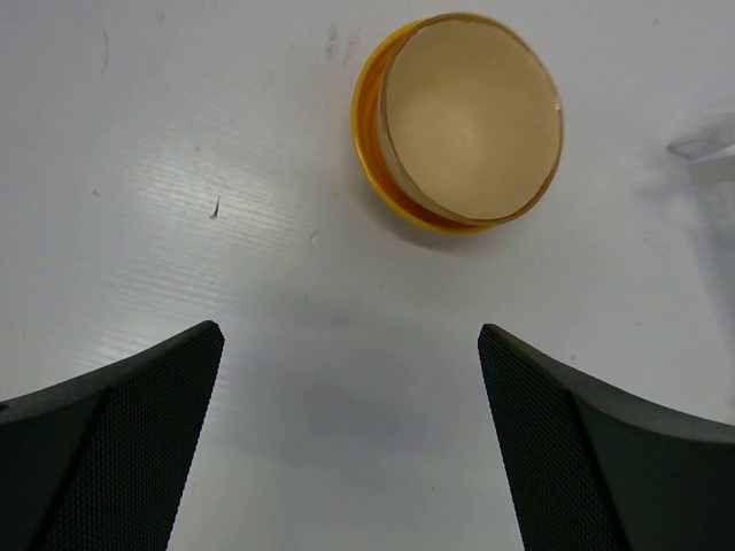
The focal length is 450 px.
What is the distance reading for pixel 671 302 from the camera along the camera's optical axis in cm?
35.6

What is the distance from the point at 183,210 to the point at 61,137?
8.0 cm

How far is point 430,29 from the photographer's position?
23.4 centimetres

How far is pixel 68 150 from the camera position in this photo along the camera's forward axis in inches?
10.42

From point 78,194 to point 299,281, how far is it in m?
0.142

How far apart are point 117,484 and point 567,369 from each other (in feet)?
0.320

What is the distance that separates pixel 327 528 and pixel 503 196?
0.246 meters

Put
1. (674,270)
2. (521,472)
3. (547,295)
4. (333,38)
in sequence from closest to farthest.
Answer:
1. (521,472)
2. (333,38)
3. (547,295)
4. (674,270)

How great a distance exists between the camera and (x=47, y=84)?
26.2 centimetres

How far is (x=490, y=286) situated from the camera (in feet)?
1.061

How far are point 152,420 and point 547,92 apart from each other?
25.7cm

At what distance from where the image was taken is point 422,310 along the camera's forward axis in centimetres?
31.3

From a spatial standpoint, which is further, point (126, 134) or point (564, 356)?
point (564, 356)

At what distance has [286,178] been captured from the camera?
0.957ft

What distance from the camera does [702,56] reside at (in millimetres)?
355

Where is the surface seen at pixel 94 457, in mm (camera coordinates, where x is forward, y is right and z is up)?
(82, -50, -33)

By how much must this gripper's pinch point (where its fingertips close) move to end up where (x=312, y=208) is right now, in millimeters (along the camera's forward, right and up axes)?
(146, -29, 64)

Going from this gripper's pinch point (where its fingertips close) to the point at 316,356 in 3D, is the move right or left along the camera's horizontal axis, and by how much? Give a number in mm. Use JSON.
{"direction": "left", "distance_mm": 27}

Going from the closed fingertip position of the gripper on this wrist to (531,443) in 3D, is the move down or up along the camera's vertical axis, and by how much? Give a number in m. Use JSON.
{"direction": "down", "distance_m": 0.020}

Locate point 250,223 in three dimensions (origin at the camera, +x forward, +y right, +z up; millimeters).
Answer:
(288, -73, 35)

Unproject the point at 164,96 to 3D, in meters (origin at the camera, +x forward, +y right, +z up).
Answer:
(0.275, -0.124, 0.112)

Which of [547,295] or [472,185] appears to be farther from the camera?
[547,295]

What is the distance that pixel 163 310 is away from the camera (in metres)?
0.278

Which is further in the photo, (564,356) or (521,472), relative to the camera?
(564,356)

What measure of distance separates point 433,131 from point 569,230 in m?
0.131

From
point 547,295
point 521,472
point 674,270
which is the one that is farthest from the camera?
point 674,270

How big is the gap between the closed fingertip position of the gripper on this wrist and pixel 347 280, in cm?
15.4
